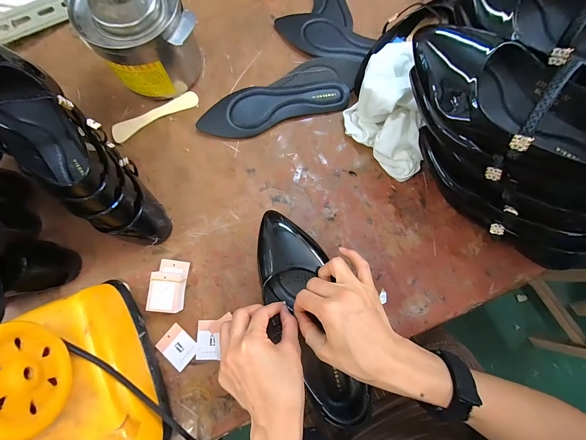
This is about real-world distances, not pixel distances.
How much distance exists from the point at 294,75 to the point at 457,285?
1.312ft

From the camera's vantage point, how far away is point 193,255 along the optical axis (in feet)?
1.287

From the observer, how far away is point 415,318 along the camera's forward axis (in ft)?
1.223

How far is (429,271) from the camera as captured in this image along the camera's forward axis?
0.385 m

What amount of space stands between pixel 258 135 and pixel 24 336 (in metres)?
0.354

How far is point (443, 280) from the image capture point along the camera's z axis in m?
0.382

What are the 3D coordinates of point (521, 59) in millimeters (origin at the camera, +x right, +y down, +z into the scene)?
(235, -165, 281)

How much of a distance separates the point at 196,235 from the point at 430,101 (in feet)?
1.155

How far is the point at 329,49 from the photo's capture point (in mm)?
457

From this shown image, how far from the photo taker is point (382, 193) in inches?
16.19

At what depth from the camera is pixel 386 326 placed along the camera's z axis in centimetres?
28.1

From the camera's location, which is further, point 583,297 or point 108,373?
point 583,297

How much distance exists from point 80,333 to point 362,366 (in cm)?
29.5

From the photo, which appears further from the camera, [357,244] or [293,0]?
[293,0]

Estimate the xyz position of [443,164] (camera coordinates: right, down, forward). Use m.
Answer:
(0.202, -0.075, 0.366)

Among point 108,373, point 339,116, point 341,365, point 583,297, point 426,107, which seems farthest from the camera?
point 583,297

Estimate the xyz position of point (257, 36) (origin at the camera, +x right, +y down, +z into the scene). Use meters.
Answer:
(-0.061, -0.314, 0.469)

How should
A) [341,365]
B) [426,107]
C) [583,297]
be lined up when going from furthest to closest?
[583,297] → [426,107] → [341,365]

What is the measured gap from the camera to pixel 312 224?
400 millimetres

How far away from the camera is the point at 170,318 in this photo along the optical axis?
373mm

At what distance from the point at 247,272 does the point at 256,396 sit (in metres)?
0.162

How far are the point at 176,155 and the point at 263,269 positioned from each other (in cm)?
22.8

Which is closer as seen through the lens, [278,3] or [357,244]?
[357,244]
